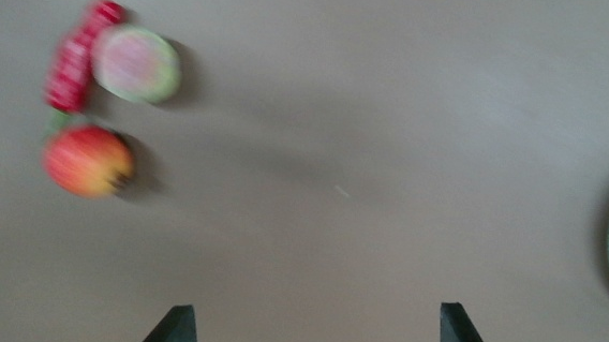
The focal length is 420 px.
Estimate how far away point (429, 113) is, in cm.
43.6
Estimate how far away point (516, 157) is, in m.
0.431
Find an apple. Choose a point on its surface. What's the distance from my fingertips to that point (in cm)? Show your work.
Where the fingertips would meet: pixel (318, 312), depth ≈ 16.4 cm
Apple: pixel (88, 162), depth ≈ 43.1 cm
Forward = object depth - fingertip depth = 43.1 - 16.4 = 26.7 cm
Right of the fingertips ≈ -25.8 cm
Down from the fingertips ≈ -5.9 cm
Distance = √(forward² + right² + down²) = √(26.7² + (-25.8)² + (-5.9)²) = 37.6 cm
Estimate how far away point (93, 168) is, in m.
0.432
